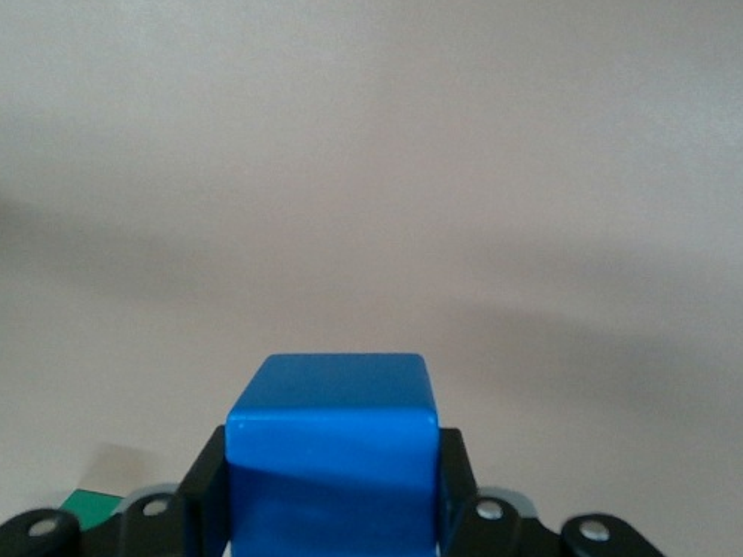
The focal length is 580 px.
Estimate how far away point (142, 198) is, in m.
0.452
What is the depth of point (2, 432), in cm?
50.8
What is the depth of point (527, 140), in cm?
42.5
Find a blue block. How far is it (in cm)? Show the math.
Location: (332, 434)
Edges: (230, 478), (435, 478)
Apparent size = 435 - 230 = 205 px
Physical size ≈ 4.7 cm
Depth = focal length * physical size / apparent size = 580 * 4.7 / 205 = 13.3 cm
